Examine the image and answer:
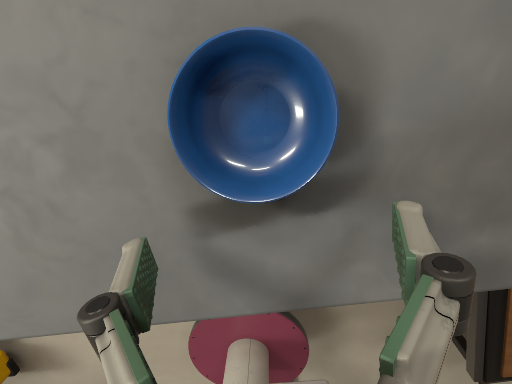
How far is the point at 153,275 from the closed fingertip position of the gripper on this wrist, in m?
0.067

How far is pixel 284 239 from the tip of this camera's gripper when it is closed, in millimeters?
34

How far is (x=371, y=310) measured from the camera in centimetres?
127.4

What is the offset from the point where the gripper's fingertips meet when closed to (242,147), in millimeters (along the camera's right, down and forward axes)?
(-14, -52, 0)

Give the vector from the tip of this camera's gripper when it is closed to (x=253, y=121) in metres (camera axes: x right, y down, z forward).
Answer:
(-0.008, -0.066, -0.006)

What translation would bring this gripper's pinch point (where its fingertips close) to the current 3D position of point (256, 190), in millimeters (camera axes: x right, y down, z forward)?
(-6, -27, -10)

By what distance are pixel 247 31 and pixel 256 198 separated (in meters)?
0.076

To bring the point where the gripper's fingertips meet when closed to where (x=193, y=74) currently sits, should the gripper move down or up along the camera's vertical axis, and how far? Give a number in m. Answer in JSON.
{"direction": "up", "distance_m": 0.081}

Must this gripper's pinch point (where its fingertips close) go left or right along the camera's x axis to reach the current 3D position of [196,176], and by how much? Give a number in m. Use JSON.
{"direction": "left", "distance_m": 0.036}

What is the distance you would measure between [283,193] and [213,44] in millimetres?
75

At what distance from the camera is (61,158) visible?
0.559ft

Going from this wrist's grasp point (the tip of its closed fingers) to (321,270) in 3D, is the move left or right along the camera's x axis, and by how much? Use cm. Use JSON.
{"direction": "right", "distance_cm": 4.1}

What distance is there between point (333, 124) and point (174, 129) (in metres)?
0.075

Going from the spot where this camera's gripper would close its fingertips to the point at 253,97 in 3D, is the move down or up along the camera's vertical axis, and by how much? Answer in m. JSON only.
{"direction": "up", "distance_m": 0.078}

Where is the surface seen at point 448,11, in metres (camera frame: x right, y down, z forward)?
(0.096, -0.090, 0.133)

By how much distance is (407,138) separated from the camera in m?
0.157

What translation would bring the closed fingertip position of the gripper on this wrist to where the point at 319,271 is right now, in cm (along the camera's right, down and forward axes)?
(4.0, 3.1, 3.9)

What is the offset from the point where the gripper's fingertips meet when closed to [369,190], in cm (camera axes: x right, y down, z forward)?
(6.6, -2.7, 1.4)

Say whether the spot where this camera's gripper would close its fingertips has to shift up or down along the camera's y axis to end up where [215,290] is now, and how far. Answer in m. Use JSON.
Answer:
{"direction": "down", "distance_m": 0.049}

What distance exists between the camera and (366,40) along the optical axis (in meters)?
0.139
